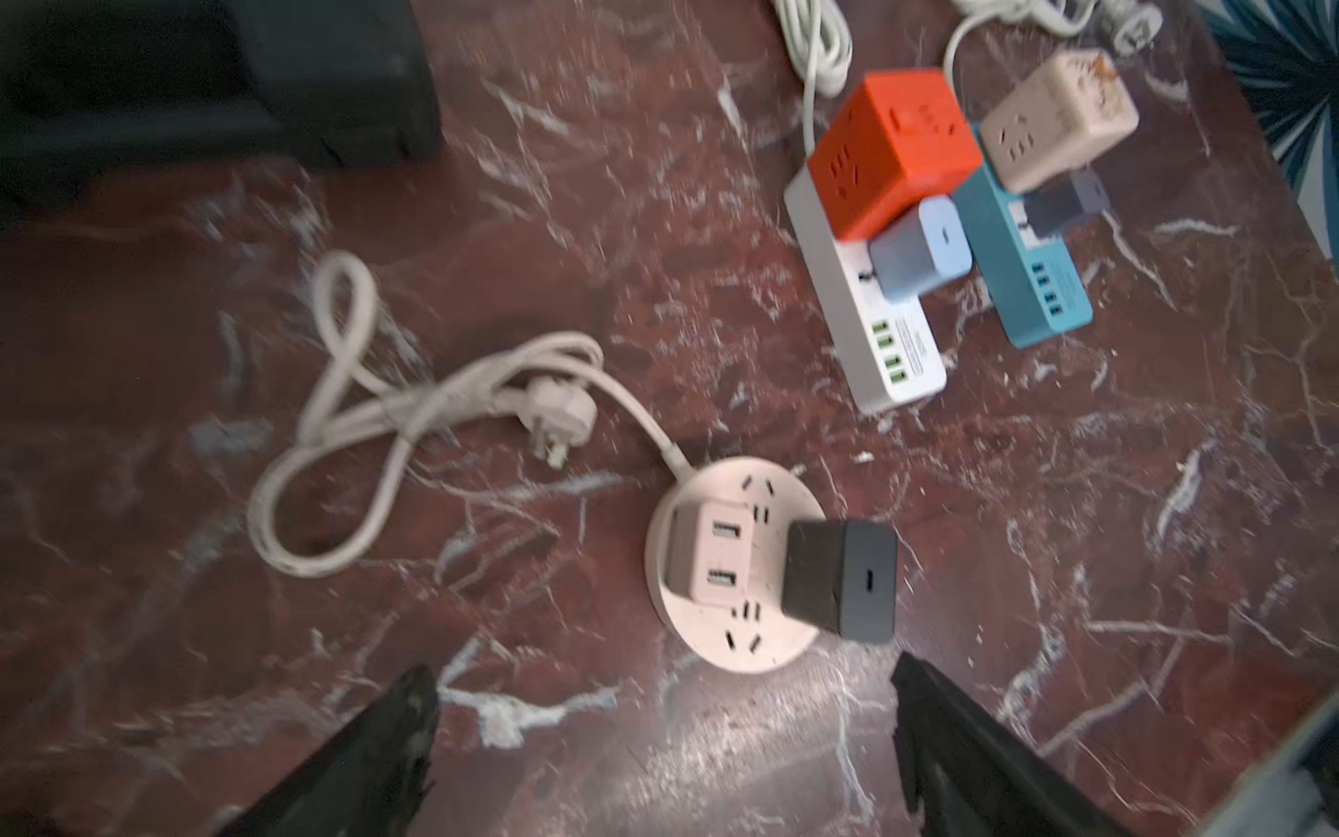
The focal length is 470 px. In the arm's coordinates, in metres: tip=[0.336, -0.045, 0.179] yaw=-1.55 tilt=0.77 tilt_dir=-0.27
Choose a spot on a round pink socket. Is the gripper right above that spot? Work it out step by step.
Round pink socket: pixel (731, 637)
Where the gripper would land: (585, 603)
Error right in the picture ~ 0.070 m
Error up in the picture ~ -0.014 m
Picture right, in the arm's axes = (cos(yaw), sin(yaw)) = (cos(-1.55), sin(-1.55)) = (0.021, -1.000)
Picture up, in the arm's axes = (-sin(yaw), cos(yaw)) = (1.000, 0.021)
Move = error right * picture right + error up * picture up = 0.070 * (0.021, -1.000) + (-0.014) * (1.000, 0.021) = (-0.013, -0.070) m
New position = tip + move = (0.336, -0.045) + (-0.013, -0.070) = (0.323, -0.115) m
Length of the move = sqrt((-0.013)**2 + (-0.070)**2) = 0.071 m
Lined up (within 0.02 m)? 0.071 >= 0.02, so no
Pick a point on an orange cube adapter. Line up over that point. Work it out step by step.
Orange cube adapter: pixel (895, 152)
Where the gripper would land: (585, 603)
Error right in the picture ~ 0.139 m
Error up in the picture ~ 0.209 m
Picture right, in the arm's axes = (cos(yaw), sin(yaw)) = (cos(-1.55), sin(-1.55)) = (0.021, -1.000)
Picture up, in the arm's axes = (-sin(yaw), cos(yaw)) = (1.000, 0.021)
Move = error right * picture right + error up * picture up = 0.139 * (0.021, -1.000) + 0.209 * (1.000, 0.021) = (0.212, -0.135) m
New position = tip + move = (0.336, -0.045) + (0.212, -0.135) = (0.548, -0.180) m
Length of the move = sqrt(0.212**2 + (-0.135)**2) = 0.251 m
Lined up before the move (within 0.02 m)? 0.251 >= 0.02, so no
